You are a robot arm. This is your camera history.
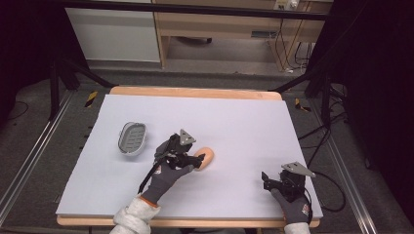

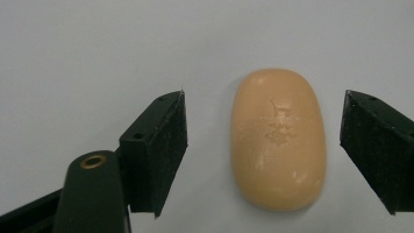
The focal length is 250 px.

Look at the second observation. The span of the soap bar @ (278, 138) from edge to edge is 5.6 cm.
